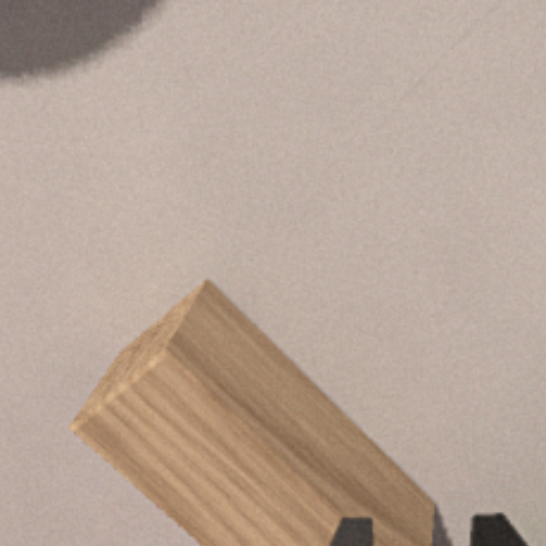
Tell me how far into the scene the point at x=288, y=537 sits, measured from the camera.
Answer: Approximately 6.3 in.
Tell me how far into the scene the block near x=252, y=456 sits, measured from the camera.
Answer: Approximately 6.0 in.
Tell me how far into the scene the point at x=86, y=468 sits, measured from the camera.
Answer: Approximately 7.8 in.
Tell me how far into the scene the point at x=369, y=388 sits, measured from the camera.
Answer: Approximately 6.9 in.
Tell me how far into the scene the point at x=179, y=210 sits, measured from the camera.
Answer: Approximately 6.5 in.
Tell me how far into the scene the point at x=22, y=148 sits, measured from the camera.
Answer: Approximately 6.6 in.
